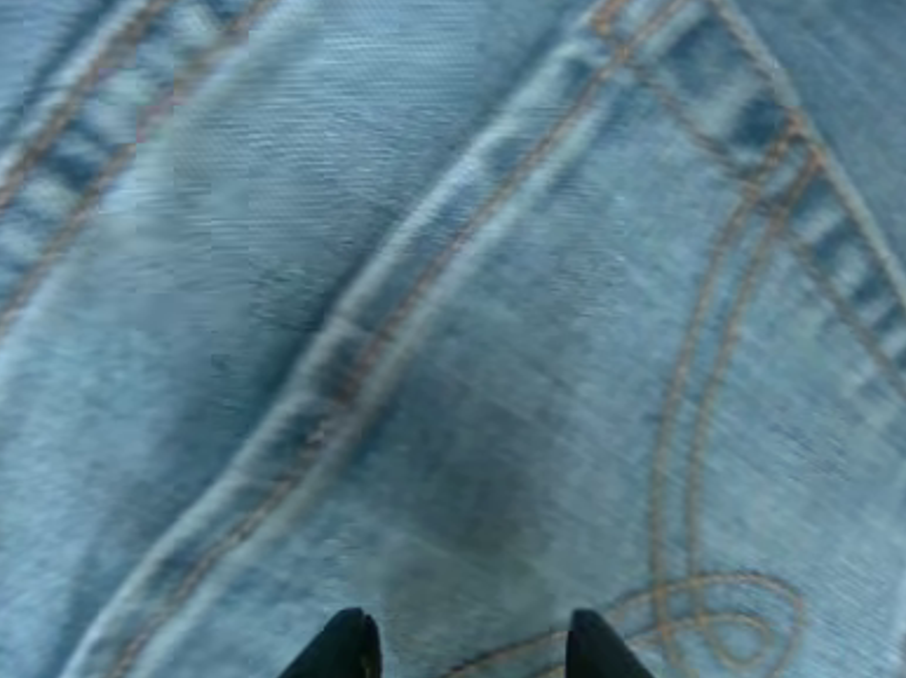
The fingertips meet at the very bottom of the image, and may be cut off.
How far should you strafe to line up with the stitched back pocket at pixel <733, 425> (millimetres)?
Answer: Right 45 millimetres
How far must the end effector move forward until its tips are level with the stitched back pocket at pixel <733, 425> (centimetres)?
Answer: Approx. 4.4 centimetres
